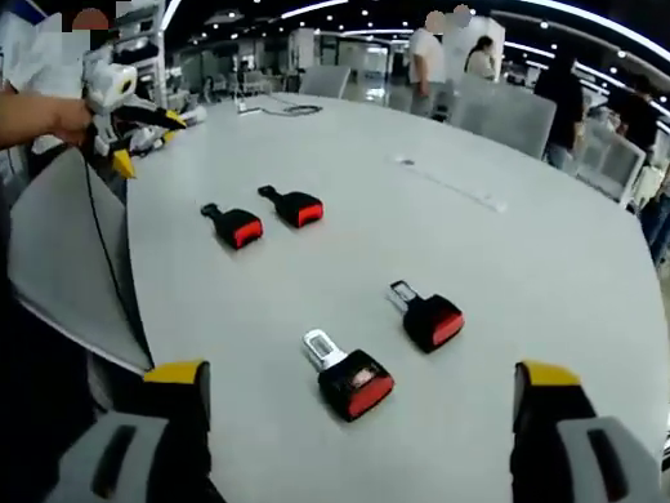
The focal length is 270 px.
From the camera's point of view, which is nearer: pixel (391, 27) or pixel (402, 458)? pixel (402, 458)
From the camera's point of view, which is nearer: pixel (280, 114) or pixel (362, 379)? pixel (362, 379)
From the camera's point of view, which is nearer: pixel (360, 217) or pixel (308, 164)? pixel (360, 217)
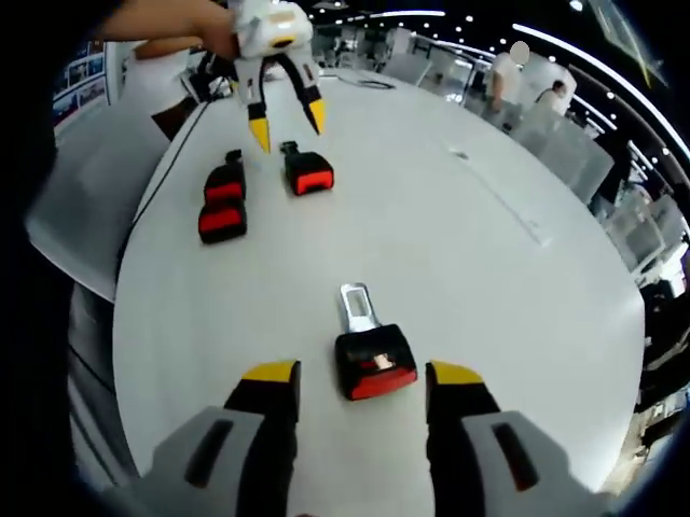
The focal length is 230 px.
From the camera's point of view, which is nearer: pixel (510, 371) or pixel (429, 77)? pixel (510, 371)
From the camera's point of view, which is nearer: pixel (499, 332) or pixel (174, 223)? pixel (499, 332)
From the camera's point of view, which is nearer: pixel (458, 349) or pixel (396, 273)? pixel (458, 349)
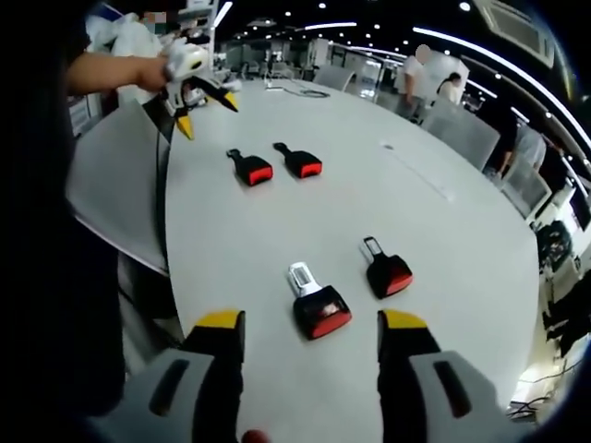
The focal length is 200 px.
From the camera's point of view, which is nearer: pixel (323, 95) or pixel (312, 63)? pixel (323, 95)
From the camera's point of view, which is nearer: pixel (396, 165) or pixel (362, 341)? pixel (362, 341)
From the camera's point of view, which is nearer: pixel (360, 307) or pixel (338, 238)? pixel (360, 307)
